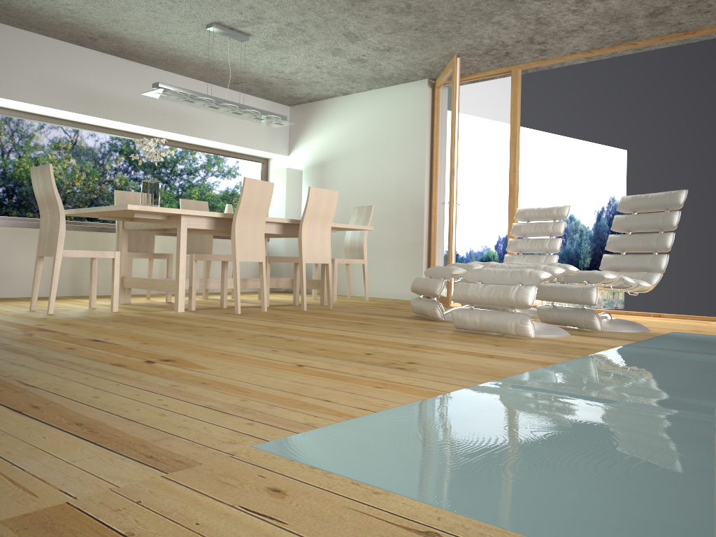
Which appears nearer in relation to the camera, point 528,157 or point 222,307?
point 222,307

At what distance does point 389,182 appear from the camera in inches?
280

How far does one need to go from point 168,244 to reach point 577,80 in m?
4.57

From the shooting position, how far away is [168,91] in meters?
4.97

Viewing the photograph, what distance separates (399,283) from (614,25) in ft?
11.0

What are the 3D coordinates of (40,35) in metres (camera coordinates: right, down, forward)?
(-2.96, -2.00, 5.79)

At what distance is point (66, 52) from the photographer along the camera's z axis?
19.6ft

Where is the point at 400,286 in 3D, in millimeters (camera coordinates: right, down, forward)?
(476, 410, 6980)

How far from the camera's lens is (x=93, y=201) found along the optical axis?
261 inches

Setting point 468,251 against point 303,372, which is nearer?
point 303,372

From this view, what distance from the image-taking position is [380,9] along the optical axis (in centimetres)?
500

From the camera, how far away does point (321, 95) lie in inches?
301

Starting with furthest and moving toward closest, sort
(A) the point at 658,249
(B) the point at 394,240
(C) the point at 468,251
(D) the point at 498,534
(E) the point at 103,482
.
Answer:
(C) the point at 468,251, (B) the point at 394,240, (A) the point at 658,249, (E) the point at 103,482, (D) the point at 498,534

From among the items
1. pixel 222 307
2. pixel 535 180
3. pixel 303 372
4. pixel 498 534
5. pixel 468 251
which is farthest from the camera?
pixel 468 251

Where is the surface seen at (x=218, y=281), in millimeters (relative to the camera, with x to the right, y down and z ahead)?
(-1216, 275, 5401)

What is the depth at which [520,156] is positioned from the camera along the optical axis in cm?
626

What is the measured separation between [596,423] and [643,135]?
180 inches

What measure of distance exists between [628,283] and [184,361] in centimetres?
291

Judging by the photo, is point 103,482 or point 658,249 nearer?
point 103,482

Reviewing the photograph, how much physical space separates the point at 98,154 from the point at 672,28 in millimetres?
5698

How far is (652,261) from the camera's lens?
166 inches

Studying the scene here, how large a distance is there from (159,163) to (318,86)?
2.06m

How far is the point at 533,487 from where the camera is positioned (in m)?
1.15
